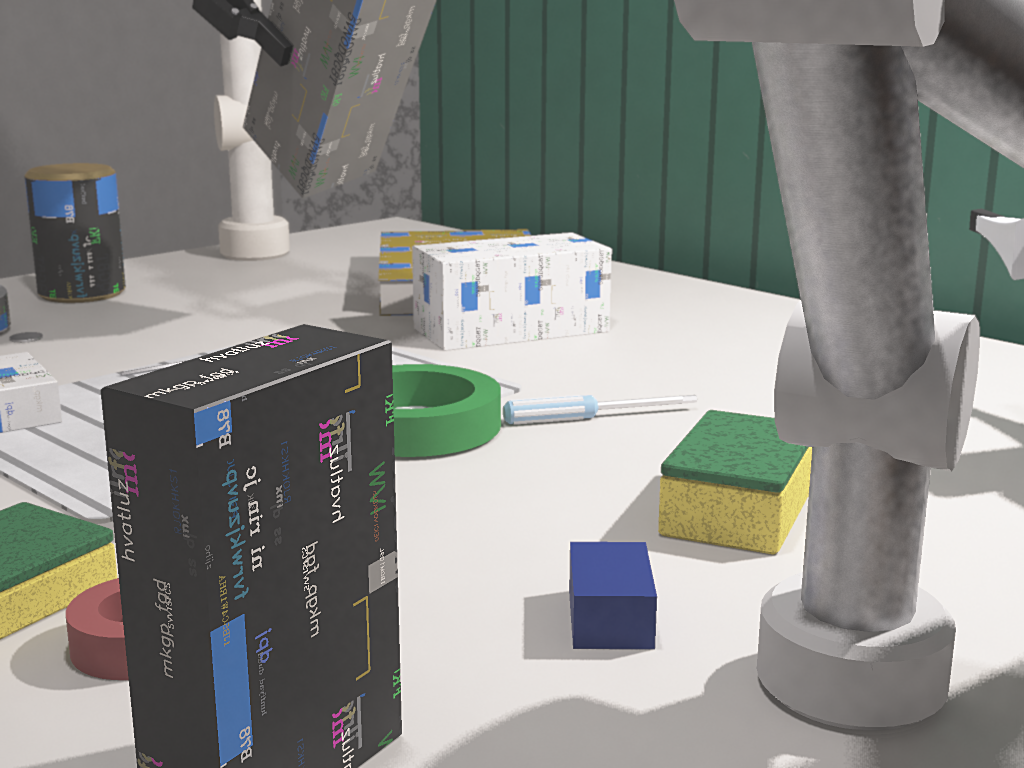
What distance is the coin located at column 26, row 337 from the camera at, in millimetres? Roughly is fine.
997
How far does the camera sit from the sponge located at column 734, row 483, in millimetres? Roughly is fine.
627
Would you say the box located at column 259, row 553 or the can located at column 75, row 232 is farther from the camera?
can
How far back from the lens is point column 125, row 461, in millimetres? Roughly is fine.
387
